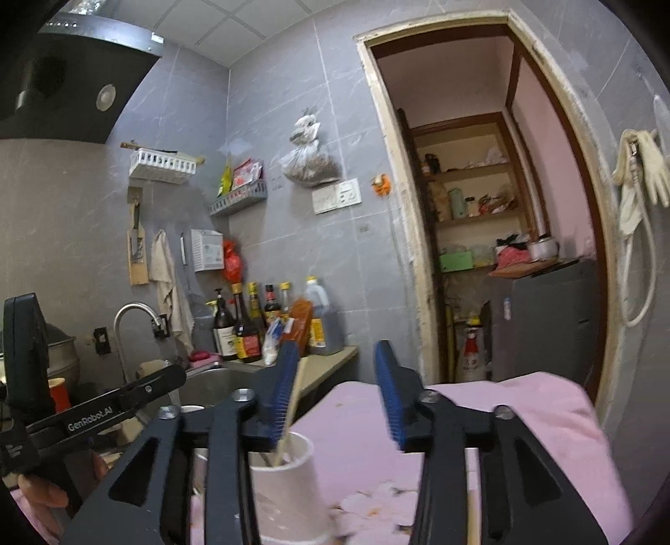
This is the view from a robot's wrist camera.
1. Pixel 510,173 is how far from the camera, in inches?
It's about 61.3 inches away.
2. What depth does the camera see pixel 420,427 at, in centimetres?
About 7.3 centimetres.
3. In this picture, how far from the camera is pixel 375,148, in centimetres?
Somewhere near 75.9 centimetres.
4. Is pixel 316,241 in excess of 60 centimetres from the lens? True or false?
True
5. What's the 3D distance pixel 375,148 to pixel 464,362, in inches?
56.2 inches or so.
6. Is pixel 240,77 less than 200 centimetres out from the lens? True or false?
True
